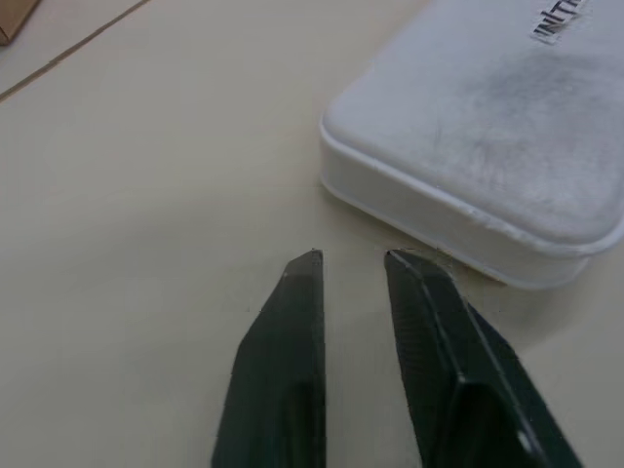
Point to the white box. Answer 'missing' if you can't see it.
(487,146)
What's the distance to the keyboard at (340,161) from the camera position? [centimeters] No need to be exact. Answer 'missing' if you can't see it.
missing
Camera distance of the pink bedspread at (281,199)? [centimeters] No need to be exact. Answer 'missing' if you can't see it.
missing
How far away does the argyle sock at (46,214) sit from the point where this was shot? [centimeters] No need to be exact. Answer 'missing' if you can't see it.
missing
